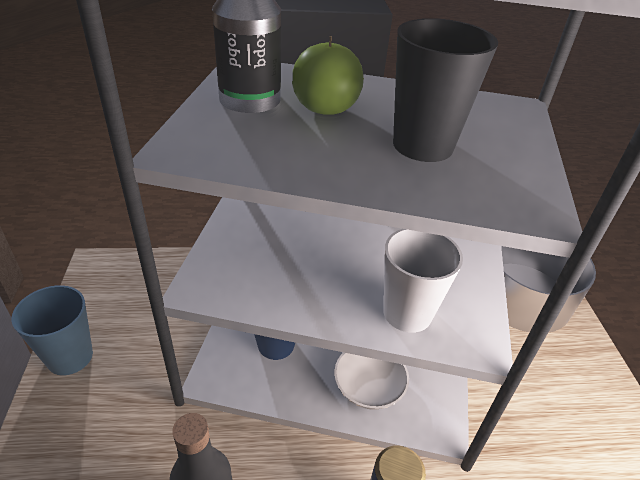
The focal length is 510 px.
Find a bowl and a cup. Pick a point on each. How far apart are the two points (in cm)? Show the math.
Bowl: at (371, 381), depth ≈ 73.4 cm
Cup: at (437, 84), depth ≈ 42.9 cm
Difference across the image ≈ 33.6 cm
Depth difference = 73.4 - 42.9 = 30.5 cm
Straight-line distance = √(difference across the image² + depth difference²) = √(33.6² + 30.5²) = 45.4 cm
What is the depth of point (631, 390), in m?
0.772
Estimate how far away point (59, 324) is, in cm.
75.4
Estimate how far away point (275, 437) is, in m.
0.683
